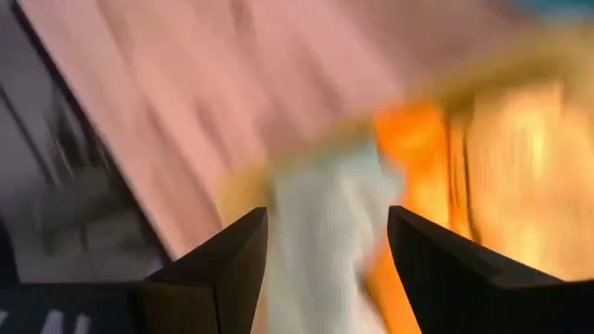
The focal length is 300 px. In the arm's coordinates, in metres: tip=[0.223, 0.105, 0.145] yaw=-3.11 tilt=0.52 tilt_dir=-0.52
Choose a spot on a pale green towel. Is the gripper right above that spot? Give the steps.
Pale green towel: at (320, 232)
Spot straight below the gripper: (397, 174)
Error right in the image: about -0.067 m
Error up in the image: about -0.058 m
Image right, in the arm's axes = (cos(yaw), sin(yaw)) = (cos(-3.11), sin(-3.11)) = (-1.000, -0.032)
Image up, in the arm's axes = (-sin(yaw), cos(yaw)) = (0.032, -1.000)
Move = error right * image right + error up * image up = -0.067 * (-1.000, -0.032) + (-0.058) * (0.032, -1.000) = (0.065, 0.060) m
Target = tip + move = (0.223, 0.105) + (0.065, 0.060) = (0.288, 0.165) m
Distance to move = sqrt(0.065^2 + 0.060^2) = 0.088 m
Lined up (within 0.02 m)? 0.088 >= 0.02, so no
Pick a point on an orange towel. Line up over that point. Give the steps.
Orange towel: at (418, 148)
Spot straight below the gripper: (397, 174)
Error right in the image: about 0.016 m
Error up in the image: about 0.022 m
Image right, in the arm's axes = (cos(yaw), sin(yaw)) = (cos(-3.11), sin(-3.11)) = (-1.000, -0.032)
Image up, in the arm's axes = (-sin(yaw), cos(yaw)) = (0.032, -1.000)
Move = error right * image right + error up * image up = 0.016 * (-1.000, -0.032) + 0.022 * (0.032, -1.000) = (-0.015, -0.023) m
Target = tip + move = (0.223, 0.105) + (-0.015, -0.023) = (0.208, 0.082) m
Distance to move = sqrt((-0.015)^2 + (-0.023)^2) = 0.027 m
Lined up already (within 0.02 m)? 0.027 >= 0.02, so no
